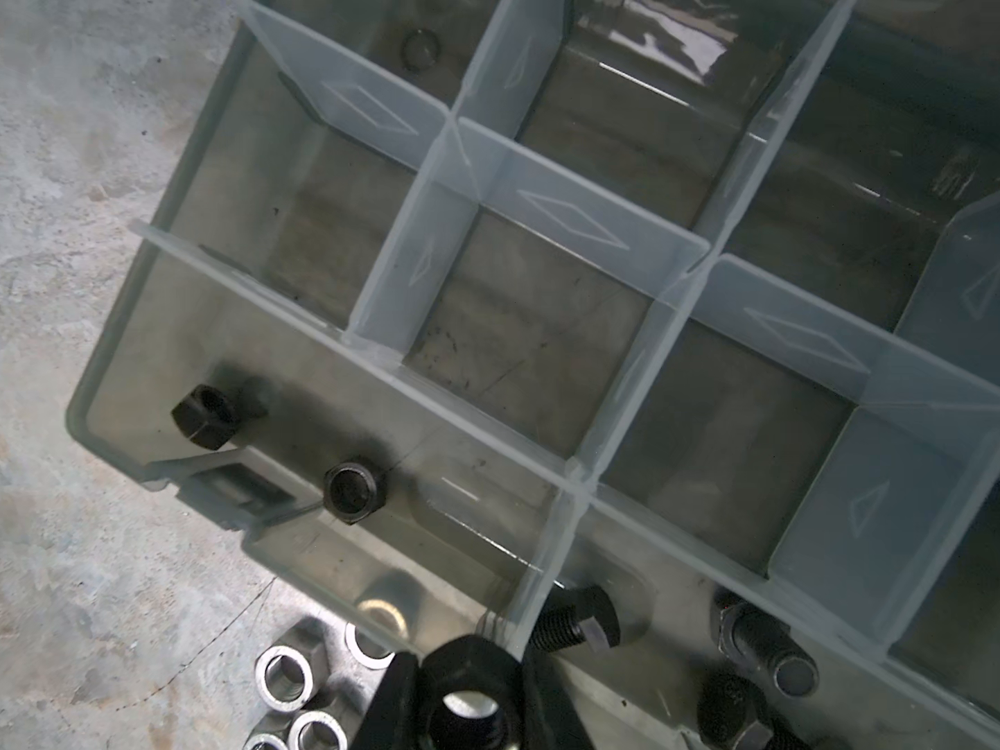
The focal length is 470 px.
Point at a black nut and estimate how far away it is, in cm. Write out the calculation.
Location: (205, 414)
Opposite edges: (185, 438), (229, 397)
Apparent size = sqrt((229 - 185)^2 + (438 - 397)^2) = 60 px
Physical size ≈ 2.2 cm
Depth = focal length * physical size / apparent size = 470 * 2.2 / 60 = 17.2 cm
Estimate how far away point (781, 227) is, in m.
0.160
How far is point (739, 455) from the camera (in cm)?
16.3
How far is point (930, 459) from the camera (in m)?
0.117
